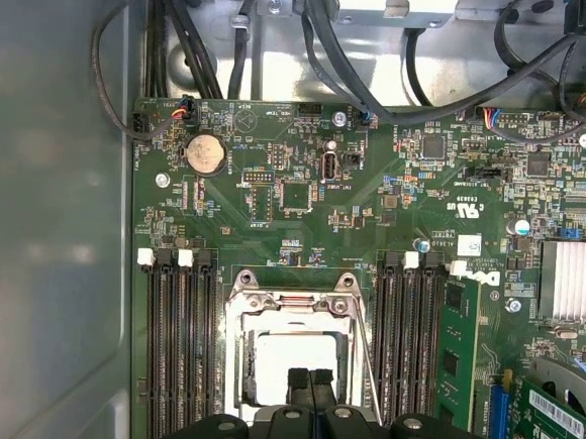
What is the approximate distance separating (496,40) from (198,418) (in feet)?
0.842

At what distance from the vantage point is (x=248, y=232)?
0.716 feet

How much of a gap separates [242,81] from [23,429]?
192mm

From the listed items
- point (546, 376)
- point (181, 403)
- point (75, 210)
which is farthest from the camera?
point (181, 403)

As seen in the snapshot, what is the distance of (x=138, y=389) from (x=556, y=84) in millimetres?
280

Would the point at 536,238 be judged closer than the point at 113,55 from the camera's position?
No

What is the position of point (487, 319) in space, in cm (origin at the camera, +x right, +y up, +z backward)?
(10.8, -5.6, -22.2)

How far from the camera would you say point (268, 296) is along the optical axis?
0.214m

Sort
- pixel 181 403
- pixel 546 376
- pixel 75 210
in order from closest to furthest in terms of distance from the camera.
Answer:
pixel 75 210
pixel 546 376
pixel 181 403

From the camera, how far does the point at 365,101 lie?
183mm

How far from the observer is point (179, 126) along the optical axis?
0.217 m

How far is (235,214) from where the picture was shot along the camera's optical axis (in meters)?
0.218

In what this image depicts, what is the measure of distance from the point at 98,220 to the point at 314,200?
4.26 inches

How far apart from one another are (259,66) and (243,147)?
0.052 meters

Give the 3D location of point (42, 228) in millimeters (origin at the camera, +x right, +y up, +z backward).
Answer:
(-90, -3, -142)

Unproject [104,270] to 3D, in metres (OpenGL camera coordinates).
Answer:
(-0.091, -0.025, -0.191)

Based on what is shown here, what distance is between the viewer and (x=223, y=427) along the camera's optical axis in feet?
0.336

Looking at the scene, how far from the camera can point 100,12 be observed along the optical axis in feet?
0.593

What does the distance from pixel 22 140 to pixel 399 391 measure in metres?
0.211

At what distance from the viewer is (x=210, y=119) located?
0.712 feet

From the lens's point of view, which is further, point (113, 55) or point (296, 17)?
point (296, 17)

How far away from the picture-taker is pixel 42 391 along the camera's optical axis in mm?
143

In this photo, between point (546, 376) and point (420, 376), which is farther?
point (420, 376)
